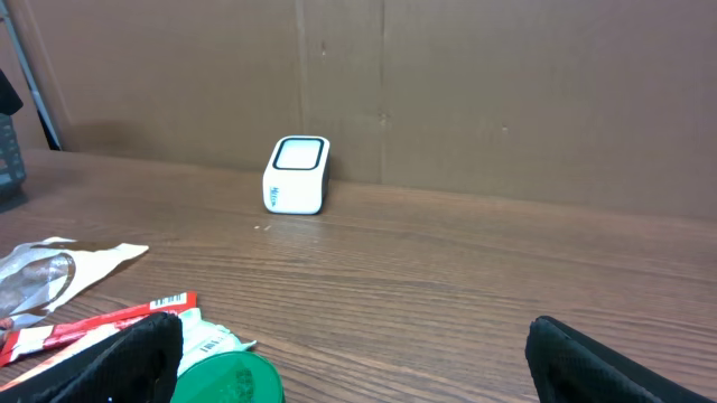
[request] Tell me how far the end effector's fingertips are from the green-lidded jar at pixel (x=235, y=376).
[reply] approx. 14.0 centimetres
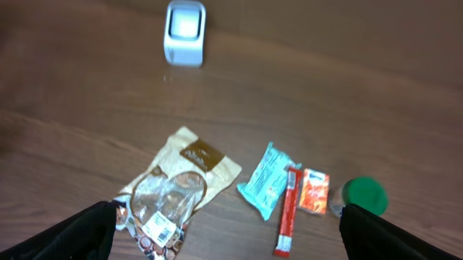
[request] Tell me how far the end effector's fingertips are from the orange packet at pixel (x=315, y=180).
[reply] approx. 39.8 centimetres
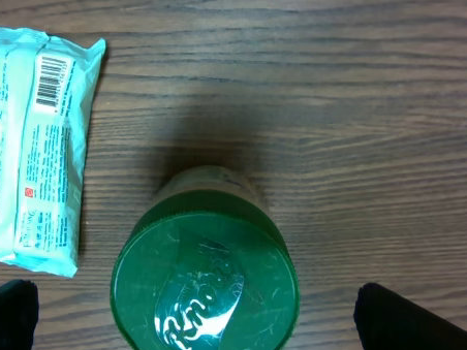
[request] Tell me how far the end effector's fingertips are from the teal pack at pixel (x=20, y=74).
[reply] approx. 14.3 centimetres
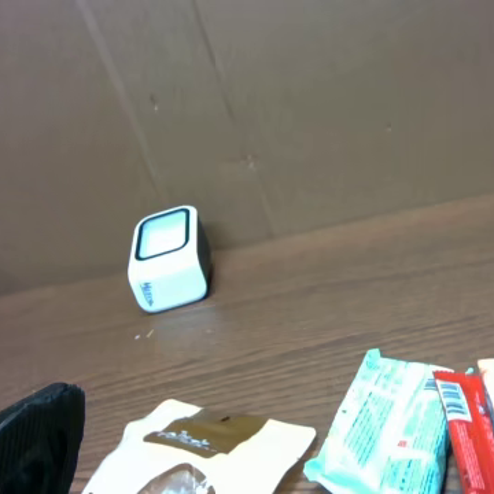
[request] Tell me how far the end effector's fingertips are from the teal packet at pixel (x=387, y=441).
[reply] approx. 20.3 centimetres
